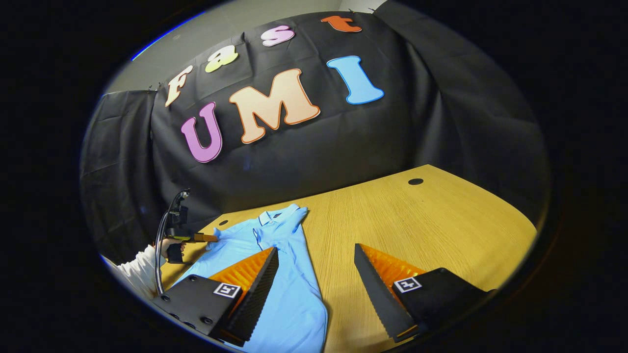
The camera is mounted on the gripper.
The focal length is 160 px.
Operator: What distance is there between point 404,275 and the shirt near 289,279? Round it.
Robot: 9in
Operator: What distance is there between point 401,218 and point 362,126? Round it.
Robot: 17in
Operator: What distance is there between point 316,165 and point 184,132? Round it.
Robot: 30in
Operator: What distance is there between point 389,178 and point 342,166? Round it.
Robot: 8in
Operator: Estimate how far from the lens the shirt near 289,279 is. Round it.
Robot: 9in
